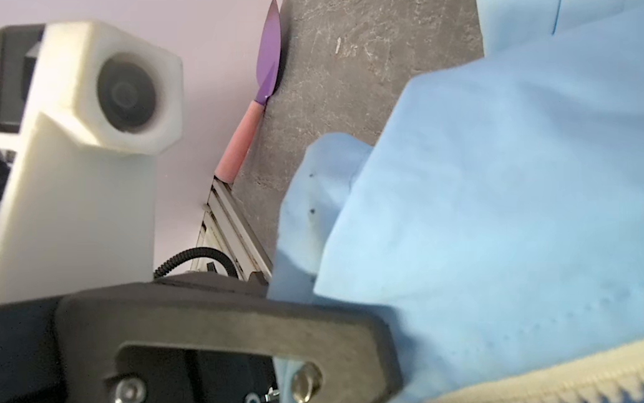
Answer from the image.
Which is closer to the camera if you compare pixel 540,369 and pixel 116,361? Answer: Pixel 540,369.
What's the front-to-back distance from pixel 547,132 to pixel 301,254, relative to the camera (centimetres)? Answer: 3.2 cm.
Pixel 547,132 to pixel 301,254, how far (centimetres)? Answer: 5.8 cm.
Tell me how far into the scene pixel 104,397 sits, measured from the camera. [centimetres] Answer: 9.7 cm.
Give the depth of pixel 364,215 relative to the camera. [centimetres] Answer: 8.5 cm.
